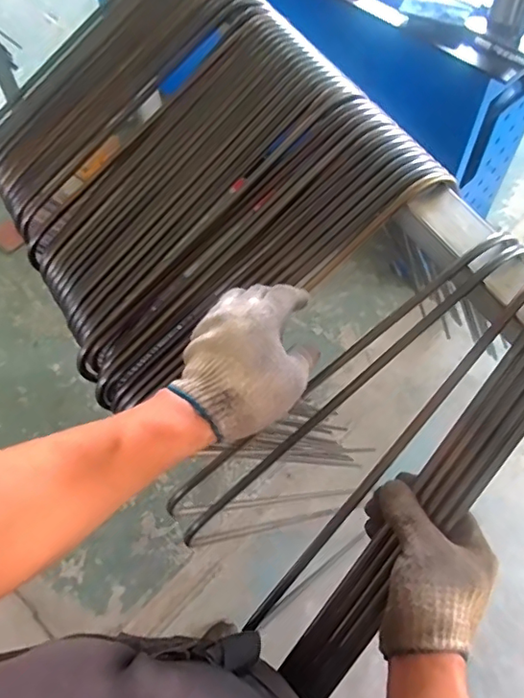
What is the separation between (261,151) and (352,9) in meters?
1.05

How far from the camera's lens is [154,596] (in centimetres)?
143.4

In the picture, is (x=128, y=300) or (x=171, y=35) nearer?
(x=128, y=300)

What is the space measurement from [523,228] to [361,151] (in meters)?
1.72

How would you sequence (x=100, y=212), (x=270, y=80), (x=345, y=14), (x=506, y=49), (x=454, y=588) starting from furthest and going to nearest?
(x=345, y=14), (x=506, y=49), (x=100, y=212), (x=270, y=80), (x=454, y=588)

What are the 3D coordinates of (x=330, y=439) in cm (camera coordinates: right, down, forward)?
(18.5, 24.2, 141.0)

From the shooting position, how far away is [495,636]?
4.732ft

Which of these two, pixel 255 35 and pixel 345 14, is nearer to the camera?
pixel 255 35

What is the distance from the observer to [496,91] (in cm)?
124.2

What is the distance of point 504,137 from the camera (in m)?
1.57

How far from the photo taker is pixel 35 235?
2.410ft

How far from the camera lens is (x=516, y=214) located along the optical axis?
2.06m

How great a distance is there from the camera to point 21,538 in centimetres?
37.5

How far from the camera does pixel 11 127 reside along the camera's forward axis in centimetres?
80.6

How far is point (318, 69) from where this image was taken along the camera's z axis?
60.4 centimetres

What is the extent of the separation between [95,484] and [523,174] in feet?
7.54

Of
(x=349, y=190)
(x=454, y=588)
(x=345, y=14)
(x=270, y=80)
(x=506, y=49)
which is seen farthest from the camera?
(x=345, y=14)

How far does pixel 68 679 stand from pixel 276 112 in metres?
0.56

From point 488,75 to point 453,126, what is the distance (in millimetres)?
133

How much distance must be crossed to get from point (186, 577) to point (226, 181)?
1.18 m

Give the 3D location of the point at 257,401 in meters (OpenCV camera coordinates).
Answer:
(-0.003, 0.041, 0.424)

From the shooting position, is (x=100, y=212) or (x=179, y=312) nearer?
(x=179, y=312)

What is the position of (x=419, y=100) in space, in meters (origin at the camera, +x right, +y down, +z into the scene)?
(0.402, -0.631, 1.331)
